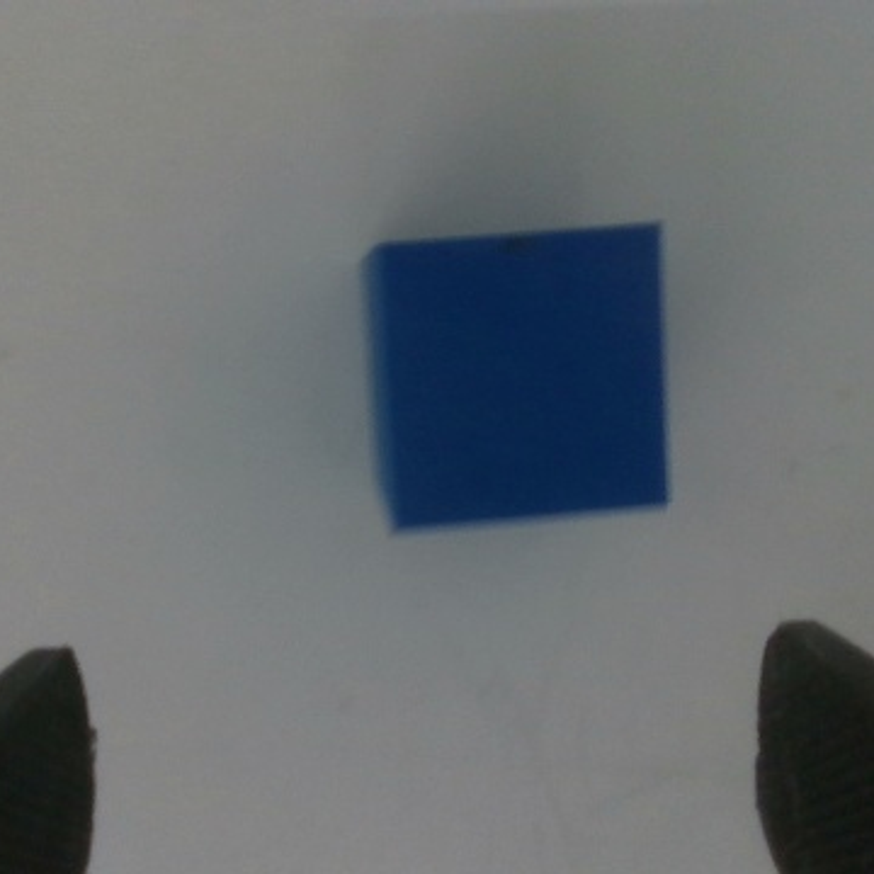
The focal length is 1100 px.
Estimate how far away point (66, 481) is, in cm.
23.7
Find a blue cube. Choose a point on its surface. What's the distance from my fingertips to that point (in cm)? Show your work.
Where the fingertips would meet: at (444, 706), depth ≈ 11.9 cm
Blue cube: at (518, 372), depth ≈ 19.2 cm
Ahead = object depth - fingertip depth = 19.2 - 11.9 = 7.3 cm
Right of the fingertips ≈ 1.5 cm
Down from the fingertips ≈ -4.1 cm
Total distance = √(ahead² + right² + down²) = √(7.3² + 1.5² + (-4.1)²) = 8.5 cm
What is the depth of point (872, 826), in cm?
9.4
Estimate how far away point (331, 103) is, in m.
0.236
